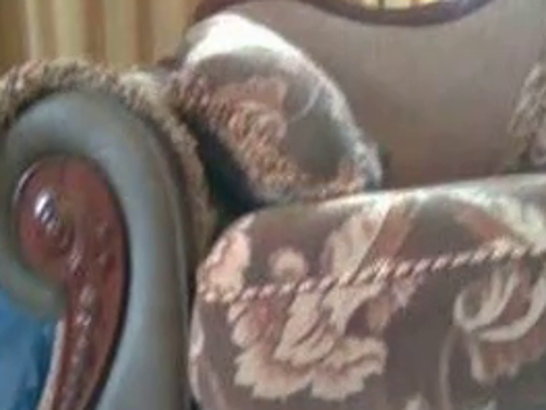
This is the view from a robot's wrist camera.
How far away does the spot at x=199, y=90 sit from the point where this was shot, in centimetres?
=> The depth is 96.9 cm.
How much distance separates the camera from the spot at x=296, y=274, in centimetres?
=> Roughly 84.3 cm from the viewpoint.
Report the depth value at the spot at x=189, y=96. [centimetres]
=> I'd estimate 96.5 cm.
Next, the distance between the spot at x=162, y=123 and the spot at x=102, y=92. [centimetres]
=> 8.3 cm or so.
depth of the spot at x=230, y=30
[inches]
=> Approximately 47.9 in.
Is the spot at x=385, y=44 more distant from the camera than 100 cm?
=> yes
